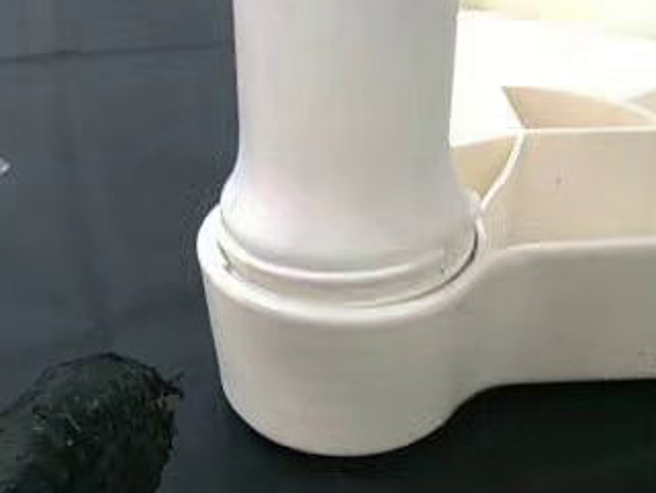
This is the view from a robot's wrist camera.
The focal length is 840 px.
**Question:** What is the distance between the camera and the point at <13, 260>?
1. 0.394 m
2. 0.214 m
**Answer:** 2

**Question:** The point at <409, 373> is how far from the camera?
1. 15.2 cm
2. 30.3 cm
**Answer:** 1

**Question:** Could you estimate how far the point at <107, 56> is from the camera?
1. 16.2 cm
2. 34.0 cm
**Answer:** 2

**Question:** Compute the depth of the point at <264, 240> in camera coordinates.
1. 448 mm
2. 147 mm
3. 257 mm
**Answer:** 2

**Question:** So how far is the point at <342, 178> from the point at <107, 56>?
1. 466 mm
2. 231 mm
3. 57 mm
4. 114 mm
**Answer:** 2

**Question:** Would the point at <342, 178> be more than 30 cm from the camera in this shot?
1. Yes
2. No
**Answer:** 2

